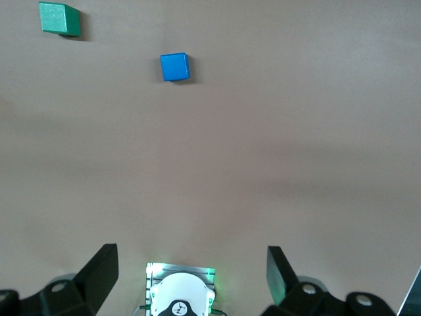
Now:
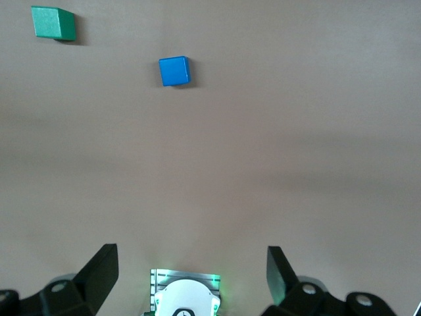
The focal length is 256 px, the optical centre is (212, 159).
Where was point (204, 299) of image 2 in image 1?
[200, 293]
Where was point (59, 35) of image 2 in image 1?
[65, 30]
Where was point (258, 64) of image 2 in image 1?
[254, 62]
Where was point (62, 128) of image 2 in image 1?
[64, 121]
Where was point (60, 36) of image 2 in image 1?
[65, 31]
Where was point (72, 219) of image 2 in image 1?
[70, 212]
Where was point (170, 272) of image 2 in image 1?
[165, 265]
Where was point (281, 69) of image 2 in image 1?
[276, 67]
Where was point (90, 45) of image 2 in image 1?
[94, 41]
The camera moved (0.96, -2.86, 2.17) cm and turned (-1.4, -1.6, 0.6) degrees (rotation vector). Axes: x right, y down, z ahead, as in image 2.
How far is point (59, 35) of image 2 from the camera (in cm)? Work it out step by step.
In image 1: (65, 30)
Lens distortion: small
Corrected for the turn = (65, 30) rotated by (1.4, 1.6, -0.6) degrees = (71, 26)
Disparity in x = 71 − 59 = 12 px
Pixels from centre = 71 − 212 = -141 px
Depth = (focal length × move right − pixels from centre × move ahead) / disparity = (256 × 0.96 − (-141) × 2.17) / 12 = (245.76 − (-305.97)) / 12 = 551.73 / 12 = 46.0 cm
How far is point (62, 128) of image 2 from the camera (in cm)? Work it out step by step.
In image 1: (64, 121)
Lens distortion: small
Corrected for the turn = (64, 121) rotated by (1.4, 1.6, -0.6) degrees = (72, 117)
Disparity in y = 117 − 128 = -11 px
Pixels from centre = 117 − 159 = -42 px
Depth = (focal length × move down − pixels from centre × move ahead) / disparity = (256 × (-2.86) − (-42) × 2.17) / (-11) = (-732.16 − (-91.14)) / (-11) = -641.02 / (-11) = 58.3 cm
